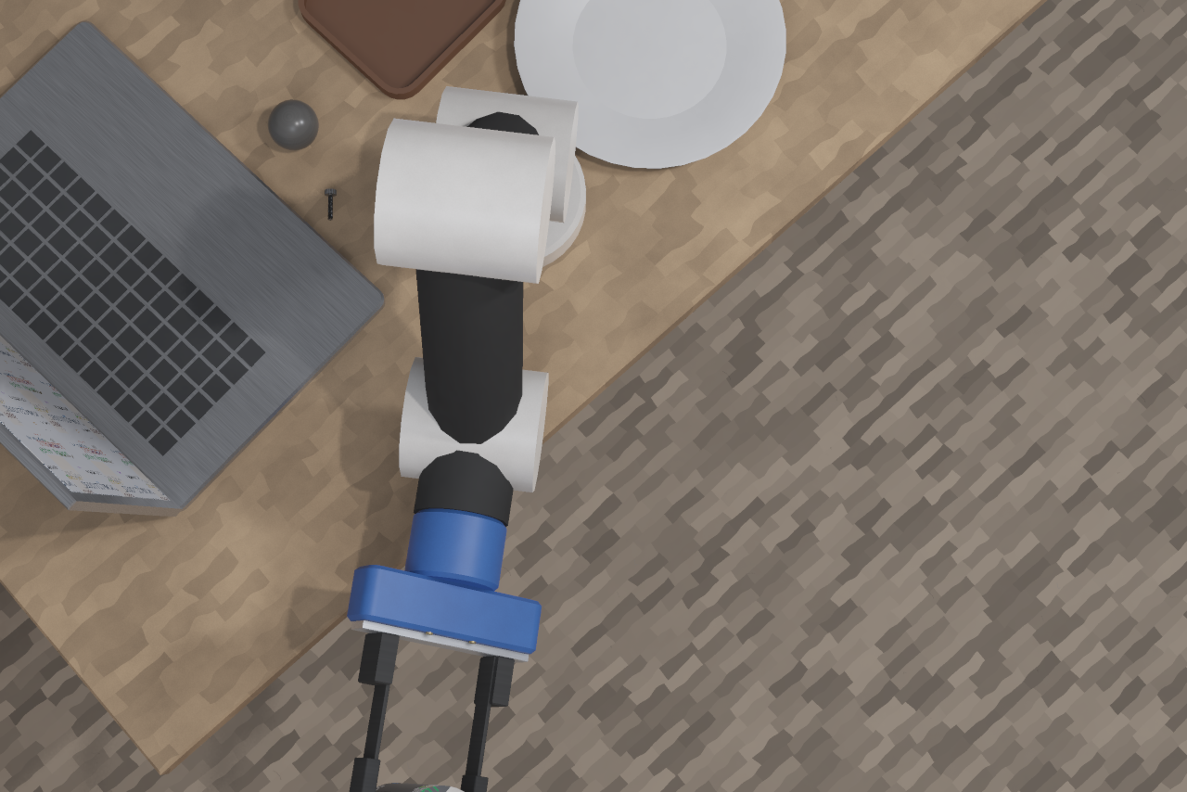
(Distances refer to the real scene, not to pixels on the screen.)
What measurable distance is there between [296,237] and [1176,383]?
1321 mm

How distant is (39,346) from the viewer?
4.328 ft

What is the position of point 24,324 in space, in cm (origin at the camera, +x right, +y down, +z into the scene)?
(-44.1, -5.6, 132.2)

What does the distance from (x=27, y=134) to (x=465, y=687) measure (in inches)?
39.94

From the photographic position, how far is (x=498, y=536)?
3.899 ft

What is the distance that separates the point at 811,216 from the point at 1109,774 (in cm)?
80.0

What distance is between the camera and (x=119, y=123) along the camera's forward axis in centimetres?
135.2

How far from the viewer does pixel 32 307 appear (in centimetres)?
132.4

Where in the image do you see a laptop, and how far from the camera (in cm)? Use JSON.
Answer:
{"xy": [147, 288], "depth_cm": 132.6}

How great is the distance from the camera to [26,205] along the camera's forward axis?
4.392 feet

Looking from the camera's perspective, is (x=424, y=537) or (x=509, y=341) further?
(x=424, y=537)

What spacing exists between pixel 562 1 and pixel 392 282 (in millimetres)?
266

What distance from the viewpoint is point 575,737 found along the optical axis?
6.971 feet

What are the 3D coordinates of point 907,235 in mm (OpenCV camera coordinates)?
(413, -212, 2242)

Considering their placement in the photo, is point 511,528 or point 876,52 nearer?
point 876,52

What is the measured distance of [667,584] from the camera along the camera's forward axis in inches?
85.01

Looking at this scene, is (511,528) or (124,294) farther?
(511,528)

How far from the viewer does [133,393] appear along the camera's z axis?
1.312 m
